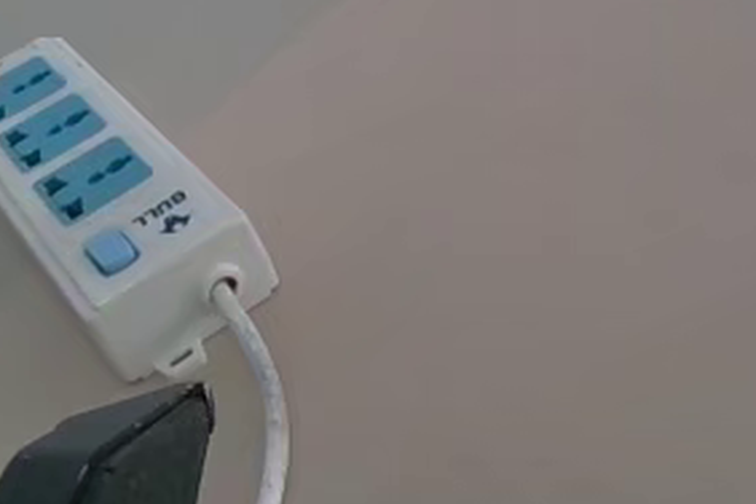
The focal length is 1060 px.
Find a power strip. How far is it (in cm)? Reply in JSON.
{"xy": [127, 229], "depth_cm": 31.6}
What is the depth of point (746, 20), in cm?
38.9
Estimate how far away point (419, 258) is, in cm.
34.7
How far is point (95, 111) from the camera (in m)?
0.362
